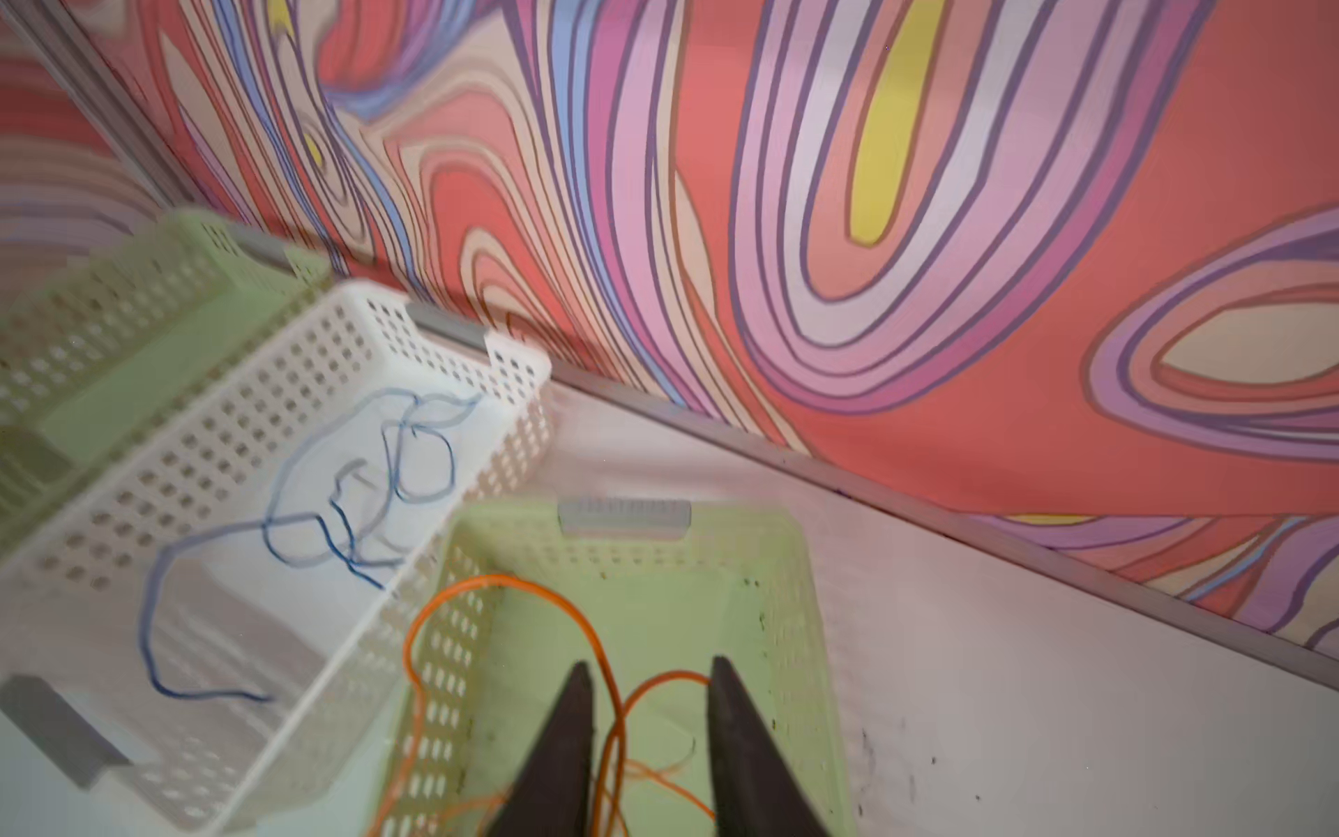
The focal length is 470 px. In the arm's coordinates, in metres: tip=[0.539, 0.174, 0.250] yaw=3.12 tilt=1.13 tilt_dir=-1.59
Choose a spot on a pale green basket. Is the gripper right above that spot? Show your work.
Pale green basket: at (690, 582)
Going straight down, the gripper lands at: (634, 765)
Gap right in the image ≈ 0.040 m
Gap up in the image ≈ 0.101 m
Image right, in the arm's axes = (cos(yaw), sin(yaw)) = (cos(3.12), sin(3.12)) = (-1.000, 0.022)
Image up, in the arm's axes = (-sin(yaw), cos(yaw)) = (-0.022, -1.000)
Move = gap right * image right + gap up * image up = 0.040 * (-1.000, 0.022) + 0.101 * (-0.022, -1.000) = (-0.042, -0.100) m
Target = tip + move = (0.539, 0.174) + (-0.042, -0.100) = (0.497, 0.074) m
Length of the move = sqrt((-0.042)^2 + (-0.100)^2) = 0.108 m
Lined up (within 0.02 m)? 0.108 >= 0.02, so no
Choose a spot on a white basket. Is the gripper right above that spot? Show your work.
White basket: at (300, 635)
Going straight down, the gripper lands at: (634, 765)
Gap right in the image ≈ -0.226 m
Gap up in the image ≈ 0.069 m
Image right, in the arm's axes = (cos(yaw), sin(yaw)) = (cos(3.12), sin(3.12)) = (-1.000, 0.022)
Image up, in the arm's axes = (-sin(yaw), cos(yaw)) = (-0.022, -1.000)
Move = gap right * image right + gap up * image up = -0.226 * (-1.000, 0.022) + 0.069 * (-0.022, -1.000) = (0.224, -0.074) m
Target = tip + move = (0.539, 0.174) + (0.224, -0.074) = (0.763, 0.100) m
Length of the move = sqrt(0.224^2 + (-0.074)^2) = 0.236 m
Lined up (within 0.02 m)? 0.236 >= 0.02, so no
